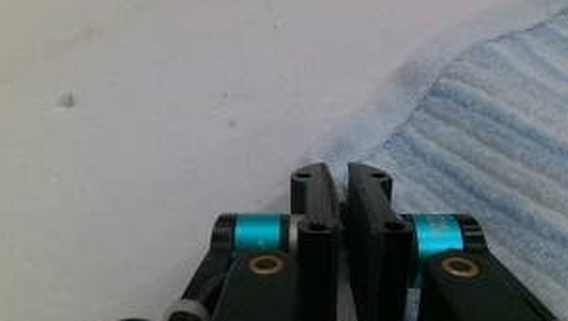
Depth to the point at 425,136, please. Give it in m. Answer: 0.111m
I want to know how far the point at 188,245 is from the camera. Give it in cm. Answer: 11.5cm
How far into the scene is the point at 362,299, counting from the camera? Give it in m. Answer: 0.078m
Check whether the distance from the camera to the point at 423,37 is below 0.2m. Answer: yes
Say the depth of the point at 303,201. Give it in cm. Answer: 9.3cm
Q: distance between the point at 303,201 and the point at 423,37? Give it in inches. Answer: 3.6in
